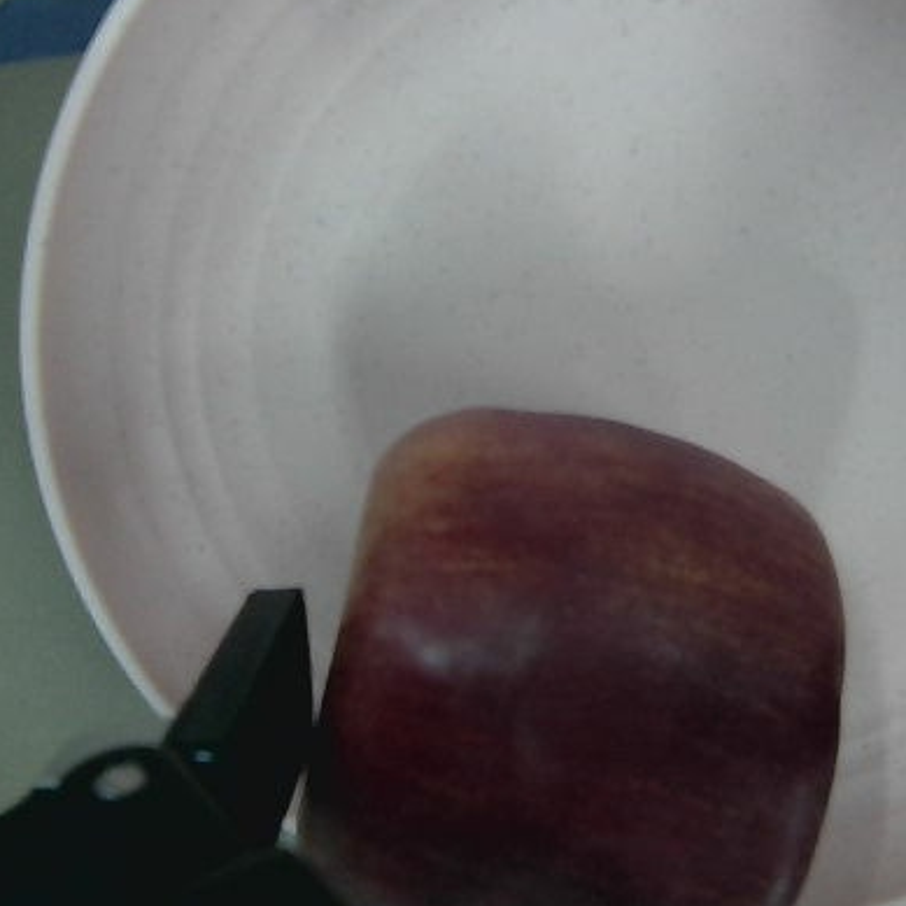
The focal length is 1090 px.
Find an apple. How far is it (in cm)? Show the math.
Pixel: (578, 716)
Opposite edges: (333, 654), (840, 689)
Size in pixels = sqrt((840 - 333)^2 + (689 - 654)^2) = 508 px
Actual size: about 5.9 cm
Depth = focal length * actual size / size in pixels = 1090 * 5.9 / 508 = 12.7 cm
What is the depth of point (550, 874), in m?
0.12
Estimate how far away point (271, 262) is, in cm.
17.2
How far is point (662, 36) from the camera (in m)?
0.16
